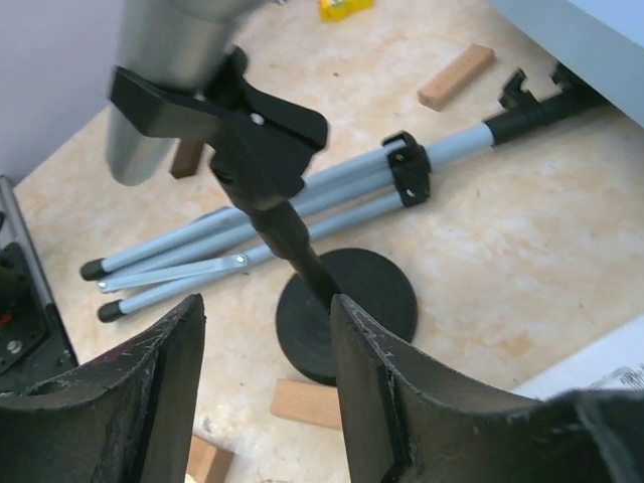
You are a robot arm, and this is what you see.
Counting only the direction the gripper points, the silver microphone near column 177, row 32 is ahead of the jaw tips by 4.6 centimetres.
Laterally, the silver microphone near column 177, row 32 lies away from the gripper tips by 2.5 centimetres to the left.
